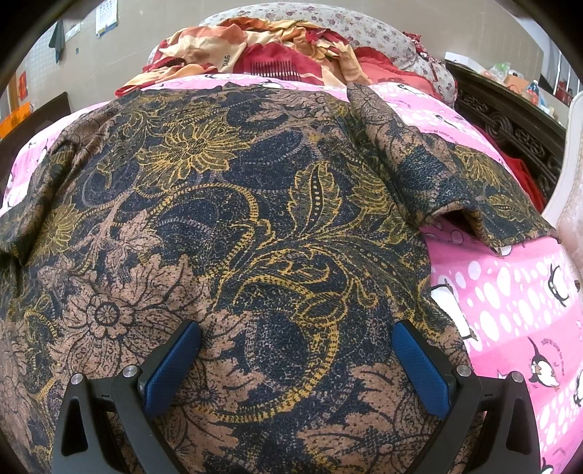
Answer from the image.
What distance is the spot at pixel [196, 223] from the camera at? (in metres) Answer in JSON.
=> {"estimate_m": 0.125}
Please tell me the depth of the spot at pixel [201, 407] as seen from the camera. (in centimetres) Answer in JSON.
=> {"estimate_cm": 7.5}
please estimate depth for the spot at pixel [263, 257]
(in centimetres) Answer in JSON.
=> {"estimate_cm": 11.7}
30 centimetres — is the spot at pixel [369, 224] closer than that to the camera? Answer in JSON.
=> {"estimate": true}
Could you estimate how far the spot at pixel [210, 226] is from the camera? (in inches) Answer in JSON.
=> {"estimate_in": 4.9}
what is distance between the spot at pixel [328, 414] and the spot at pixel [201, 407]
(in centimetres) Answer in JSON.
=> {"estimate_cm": 5.3}
